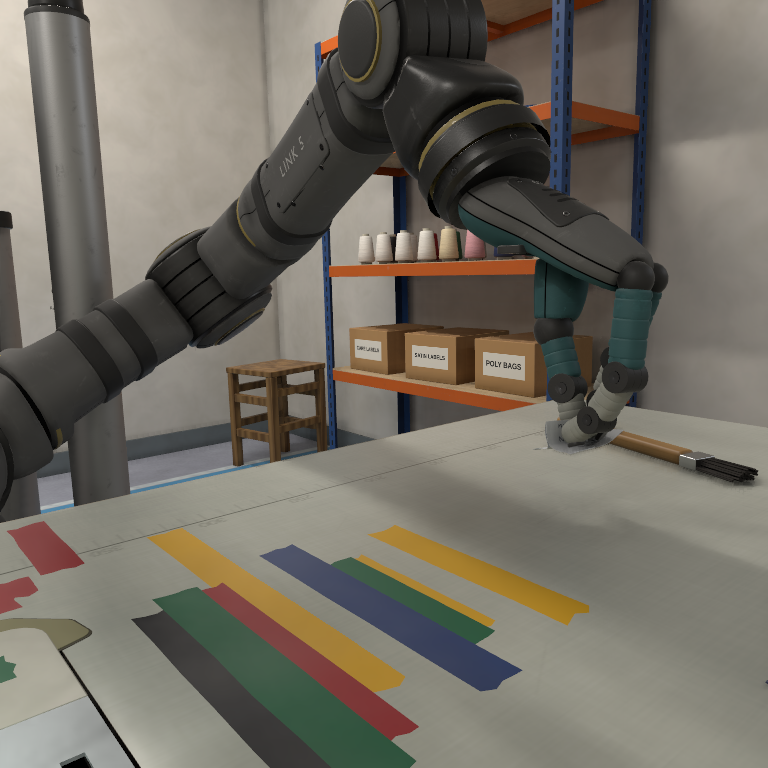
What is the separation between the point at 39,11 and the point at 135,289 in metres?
0.254

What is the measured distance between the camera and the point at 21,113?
2854 mm

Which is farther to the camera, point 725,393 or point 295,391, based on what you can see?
point 295,391

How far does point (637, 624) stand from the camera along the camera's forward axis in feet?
0.744

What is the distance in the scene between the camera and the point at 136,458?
10.879ft

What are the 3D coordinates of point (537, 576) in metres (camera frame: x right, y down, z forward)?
(0.059, 0.074, 0.264)

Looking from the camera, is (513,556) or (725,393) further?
(725,393)

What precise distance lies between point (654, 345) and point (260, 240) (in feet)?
5.908

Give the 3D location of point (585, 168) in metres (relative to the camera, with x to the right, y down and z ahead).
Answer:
(0.640, -0.684, 2.174)

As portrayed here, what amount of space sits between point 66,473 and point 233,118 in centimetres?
190.4

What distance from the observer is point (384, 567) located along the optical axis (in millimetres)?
275

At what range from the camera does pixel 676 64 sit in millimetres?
1913

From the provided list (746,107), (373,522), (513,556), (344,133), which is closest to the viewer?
(513,556)

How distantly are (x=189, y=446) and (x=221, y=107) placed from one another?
1704mm

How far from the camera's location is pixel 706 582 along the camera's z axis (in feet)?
0.838

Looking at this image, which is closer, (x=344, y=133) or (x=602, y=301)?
(x=344, y=133)

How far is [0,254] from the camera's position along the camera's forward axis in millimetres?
642

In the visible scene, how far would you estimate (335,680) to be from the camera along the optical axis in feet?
0.655

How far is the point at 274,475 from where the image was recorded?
0.403m

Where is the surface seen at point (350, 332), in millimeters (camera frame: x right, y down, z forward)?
(-130, -200, 2653)

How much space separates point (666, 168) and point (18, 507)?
190.1 centimetres

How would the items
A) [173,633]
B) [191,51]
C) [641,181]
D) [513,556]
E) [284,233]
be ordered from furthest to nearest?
[191,51] → [641,181] → [284,233] → [513,556] → [173,633]

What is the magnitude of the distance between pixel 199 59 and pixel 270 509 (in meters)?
3.480
